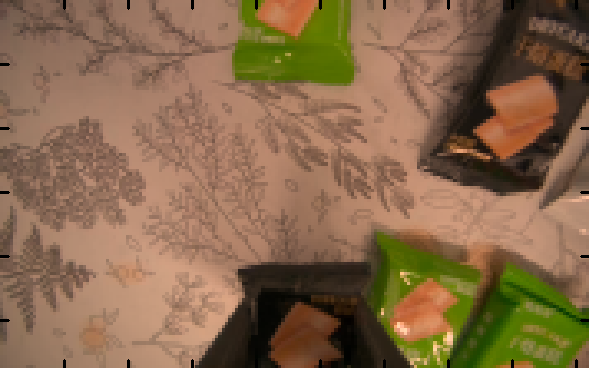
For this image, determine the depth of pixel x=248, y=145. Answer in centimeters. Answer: Close to 10.4 centimeters.
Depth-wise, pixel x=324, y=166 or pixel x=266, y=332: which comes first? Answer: Pixel x=266, y=332 is closest.
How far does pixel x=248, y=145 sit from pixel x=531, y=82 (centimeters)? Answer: About 12.3 centimeters, straight-line.
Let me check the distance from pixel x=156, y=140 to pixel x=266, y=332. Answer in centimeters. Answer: Looks like 9.7 centimeters.
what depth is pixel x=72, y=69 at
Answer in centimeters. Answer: Maybe 9.9 centimeters.
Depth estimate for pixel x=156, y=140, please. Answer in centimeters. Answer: Roughly 10.4 centimeters.
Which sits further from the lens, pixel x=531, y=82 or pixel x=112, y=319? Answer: I'd go with pixel x=112, y=319.
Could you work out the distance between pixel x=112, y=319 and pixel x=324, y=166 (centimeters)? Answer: It comes to 14.5 centimeters.
